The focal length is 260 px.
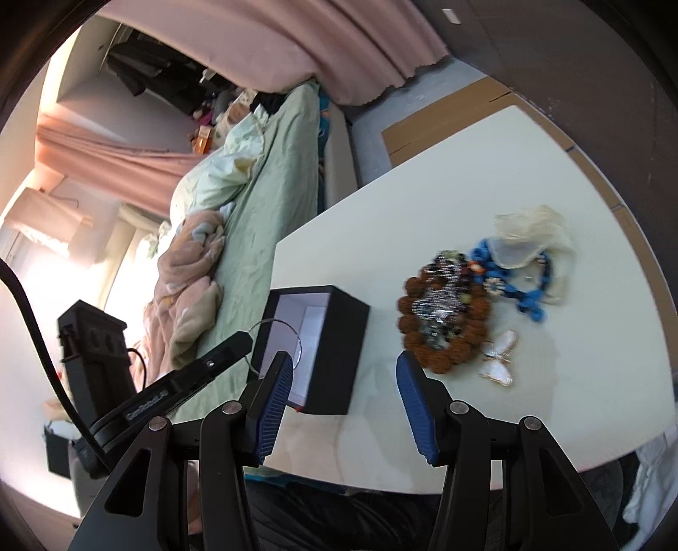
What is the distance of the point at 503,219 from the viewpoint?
0.573 feet

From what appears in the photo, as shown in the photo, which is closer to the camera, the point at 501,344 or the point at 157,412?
the point at 157,412

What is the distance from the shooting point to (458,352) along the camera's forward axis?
16.9cm

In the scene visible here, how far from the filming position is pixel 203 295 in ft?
1.700

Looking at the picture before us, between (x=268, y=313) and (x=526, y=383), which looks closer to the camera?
(x=526, y=383)

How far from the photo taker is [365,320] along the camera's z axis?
263mm

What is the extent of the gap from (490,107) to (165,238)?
7.699ft

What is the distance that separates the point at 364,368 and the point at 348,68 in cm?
154.6

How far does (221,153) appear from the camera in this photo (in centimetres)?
134.7

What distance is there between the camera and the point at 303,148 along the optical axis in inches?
28.58

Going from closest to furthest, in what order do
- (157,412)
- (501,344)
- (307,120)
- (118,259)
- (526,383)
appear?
(157,412), (526,383), (501,344), (307,120), (118,259)

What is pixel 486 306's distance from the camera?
16.6 cm

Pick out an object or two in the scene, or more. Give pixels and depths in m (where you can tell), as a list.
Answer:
- open black box [334,352]: 0.233 m
- white butterfly clip [499,358]: 0.162 m
- thin wire hoop [278,338]
- cream mesh bag [534,228]
- brown bead bracelet [462,347]
- white worktop [424,190]: 0.270 m

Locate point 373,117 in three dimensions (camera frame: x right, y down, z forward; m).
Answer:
(0.188, -1.026, 1.287)

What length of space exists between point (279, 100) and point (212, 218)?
0.859m

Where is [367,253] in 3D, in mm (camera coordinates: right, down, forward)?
(29, -44, 297)

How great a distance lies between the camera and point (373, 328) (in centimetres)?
25.6

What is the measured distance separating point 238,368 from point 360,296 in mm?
260
